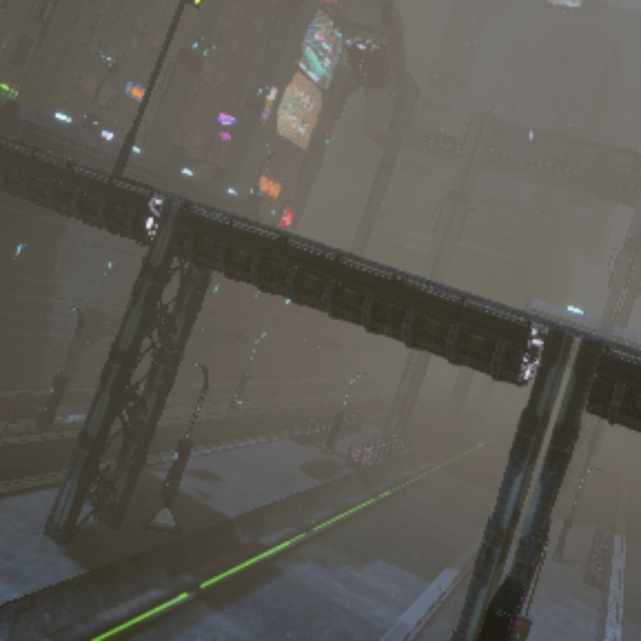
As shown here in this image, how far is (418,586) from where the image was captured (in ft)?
116

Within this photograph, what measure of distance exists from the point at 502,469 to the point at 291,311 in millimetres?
24412

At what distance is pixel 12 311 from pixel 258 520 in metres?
16.0

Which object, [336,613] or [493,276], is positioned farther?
[493,276]

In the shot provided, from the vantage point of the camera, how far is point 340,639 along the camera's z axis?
28.2 m

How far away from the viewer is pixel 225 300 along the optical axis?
5426 cm

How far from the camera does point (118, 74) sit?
51068mm

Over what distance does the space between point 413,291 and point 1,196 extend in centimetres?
2251

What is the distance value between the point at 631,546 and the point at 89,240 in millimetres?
41231

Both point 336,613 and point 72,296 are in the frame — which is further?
point 72,296

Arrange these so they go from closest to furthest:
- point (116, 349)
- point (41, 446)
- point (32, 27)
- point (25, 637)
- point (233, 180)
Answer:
1. point (25, 637)
2. point (116, 349)
3. point (41, 446)
4. point (32, 27)
5. point (233, 180)

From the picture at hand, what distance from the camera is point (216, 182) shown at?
54500 millimetres

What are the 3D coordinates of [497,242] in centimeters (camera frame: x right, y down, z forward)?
(1996, -914, 7834)

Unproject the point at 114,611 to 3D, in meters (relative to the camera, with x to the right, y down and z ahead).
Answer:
(-6.16, 8.44, 23.61)

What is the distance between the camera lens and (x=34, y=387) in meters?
40.5

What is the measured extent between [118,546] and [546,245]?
6253cm

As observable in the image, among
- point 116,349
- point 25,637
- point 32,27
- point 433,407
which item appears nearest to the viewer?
point 25,637

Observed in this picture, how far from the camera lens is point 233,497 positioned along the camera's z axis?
3491 cm

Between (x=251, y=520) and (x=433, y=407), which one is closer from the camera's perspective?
(x=251, y=520)

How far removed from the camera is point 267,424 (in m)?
50.0

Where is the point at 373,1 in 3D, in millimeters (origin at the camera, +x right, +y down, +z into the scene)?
(4494, -27143, 56144)

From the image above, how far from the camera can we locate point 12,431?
110 feet

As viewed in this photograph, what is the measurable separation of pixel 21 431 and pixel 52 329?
7.38 m
